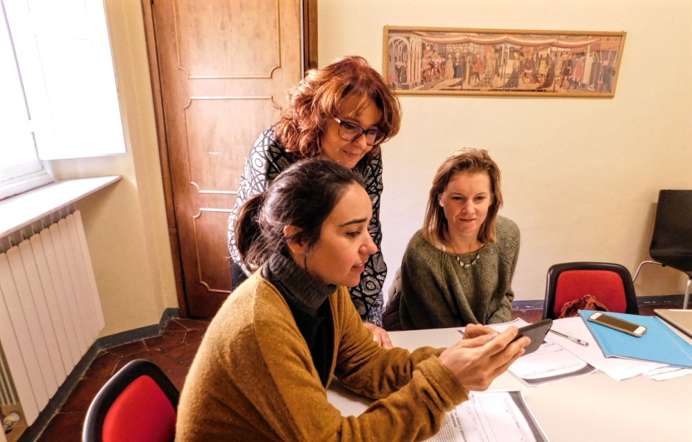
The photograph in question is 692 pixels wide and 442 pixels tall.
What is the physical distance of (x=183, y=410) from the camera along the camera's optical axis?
796mm

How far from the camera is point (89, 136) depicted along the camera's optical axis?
2.17 metres

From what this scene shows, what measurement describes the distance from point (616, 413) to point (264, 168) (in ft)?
3.97

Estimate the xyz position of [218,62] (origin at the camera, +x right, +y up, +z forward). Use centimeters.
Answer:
(-75, 93, 234)

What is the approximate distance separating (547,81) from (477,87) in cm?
47

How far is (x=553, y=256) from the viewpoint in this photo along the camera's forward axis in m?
2.95

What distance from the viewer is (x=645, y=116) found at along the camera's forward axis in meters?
2.69

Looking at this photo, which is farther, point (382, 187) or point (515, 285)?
point (515, 285)

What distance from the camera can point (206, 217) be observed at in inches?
103

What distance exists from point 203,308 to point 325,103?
2.11m

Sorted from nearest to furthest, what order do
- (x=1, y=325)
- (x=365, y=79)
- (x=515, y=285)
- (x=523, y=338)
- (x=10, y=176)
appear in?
(x=523, y=338)
(x=365, y=79)
(x=1, y=325)
(x=10, y=176)
(x=515, y=285)

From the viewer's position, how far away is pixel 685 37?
2555 millimetres

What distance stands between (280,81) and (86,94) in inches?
41.1

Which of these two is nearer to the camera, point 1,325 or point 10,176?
point 1,325

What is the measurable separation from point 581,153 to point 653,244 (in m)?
0.83

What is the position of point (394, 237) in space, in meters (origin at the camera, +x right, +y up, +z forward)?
(0.35, -0.12, 2.83)

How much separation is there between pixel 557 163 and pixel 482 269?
162 cm

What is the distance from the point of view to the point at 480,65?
8.30 ft

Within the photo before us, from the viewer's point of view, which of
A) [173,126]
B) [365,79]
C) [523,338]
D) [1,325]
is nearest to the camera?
[523,338]

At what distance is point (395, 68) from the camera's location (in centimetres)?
250

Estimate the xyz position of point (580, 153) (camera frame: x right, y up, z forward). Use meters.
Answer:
(1.62, 0.46, 2.74)

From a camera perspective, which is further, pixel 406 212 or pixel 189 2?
pixel 406 212

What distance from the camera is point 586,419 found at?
0.96 metres
